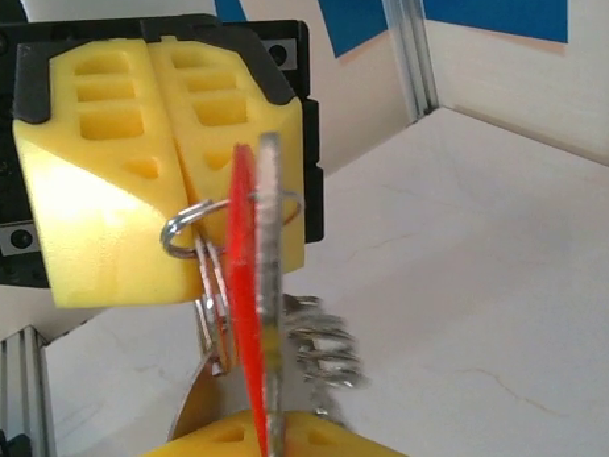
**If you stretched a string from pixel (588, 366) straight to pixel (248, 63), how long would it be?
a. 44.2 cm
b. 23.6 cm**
a.

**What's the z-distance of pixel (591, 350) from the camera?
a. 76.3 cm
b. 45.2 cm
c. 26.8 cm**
b.

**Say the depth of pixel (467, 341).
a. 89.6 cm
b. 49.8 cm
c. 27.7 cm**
b.

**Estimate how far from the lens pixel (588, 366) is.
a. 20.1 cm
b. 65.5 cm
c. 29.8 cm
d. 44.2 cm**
d.

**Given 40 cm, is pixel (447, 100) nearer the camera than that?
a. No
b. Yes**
a.

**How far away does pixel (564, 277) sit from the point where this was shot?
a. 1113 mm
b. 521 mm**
b.

